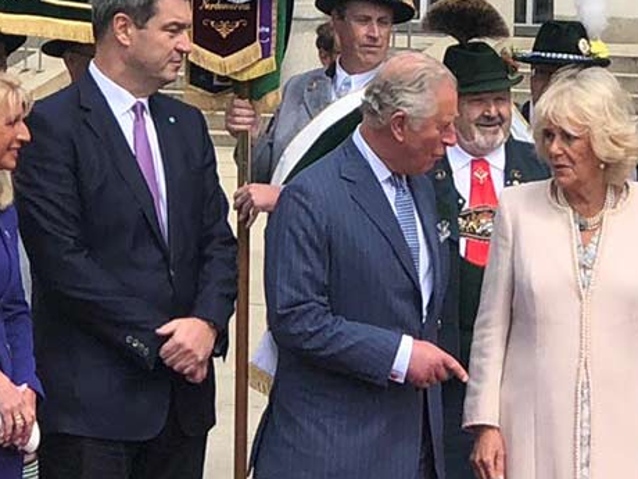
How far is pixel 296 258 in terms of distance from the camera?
16.8ft

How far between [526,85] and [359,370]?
1311 cm

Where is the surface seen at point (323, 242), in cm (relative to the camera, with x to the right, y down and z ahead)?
(1, 1, 514)

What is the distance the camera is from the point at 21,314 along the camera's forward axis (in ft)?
18.2

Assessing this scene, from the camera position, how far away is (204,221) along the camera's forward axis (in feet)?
18.6

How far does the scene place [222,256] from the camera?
5653 mm

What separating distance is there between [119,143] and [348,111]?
110cm

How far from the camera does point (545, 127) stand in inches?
203

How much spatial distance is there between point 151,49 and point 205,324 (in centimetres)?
74

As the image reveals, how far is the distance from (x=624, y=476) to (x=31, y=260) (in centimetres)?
165

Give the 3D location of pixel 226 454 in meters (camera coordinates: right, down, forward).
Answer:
(-0.40, 0.92, 8.86)

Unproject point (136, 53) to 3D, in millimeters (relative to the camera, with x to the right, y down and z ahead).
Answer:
(-483, -492, 5477)

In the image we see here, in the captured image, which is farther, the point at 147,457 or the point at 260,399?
the point at 260,399

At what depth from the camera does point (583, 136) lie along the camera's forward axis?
5111mm

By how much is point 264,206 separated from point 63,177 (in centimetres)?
86

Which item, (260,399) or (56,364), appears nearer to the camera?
(56,364)

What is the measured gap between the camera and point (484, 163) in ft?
19.9

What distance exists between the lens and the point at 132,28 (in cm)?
547

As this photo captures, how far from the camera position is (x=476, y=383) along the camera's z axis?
5240 millimetres

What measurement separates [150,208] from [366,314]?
687 millimetres
